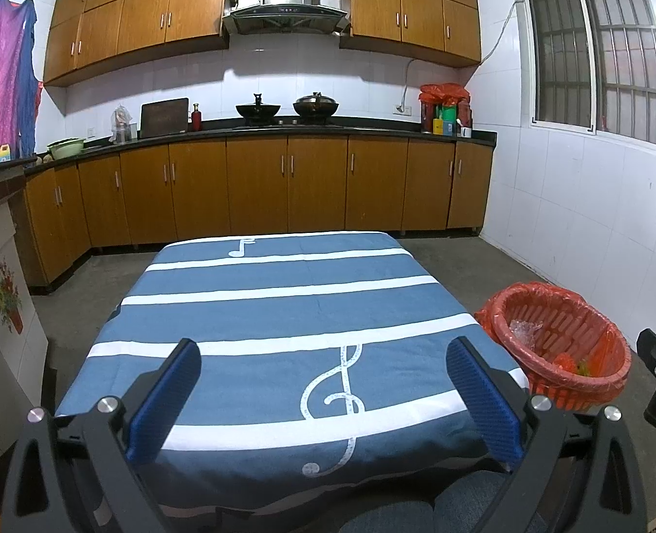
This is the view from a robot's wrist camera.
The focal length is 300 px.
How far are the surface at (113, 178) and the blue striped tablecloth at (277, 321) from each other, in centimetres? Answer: 186.5
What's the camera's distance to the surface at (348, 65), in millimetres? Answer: 1978
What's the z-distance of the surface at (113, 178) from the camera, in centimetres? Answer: 153.0
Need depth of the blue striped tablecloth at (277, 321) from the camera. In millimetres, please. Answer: 394
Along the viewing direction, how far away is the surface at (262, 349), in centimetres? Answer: 34.0
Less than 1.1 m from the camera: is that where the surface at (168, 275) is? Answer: yes
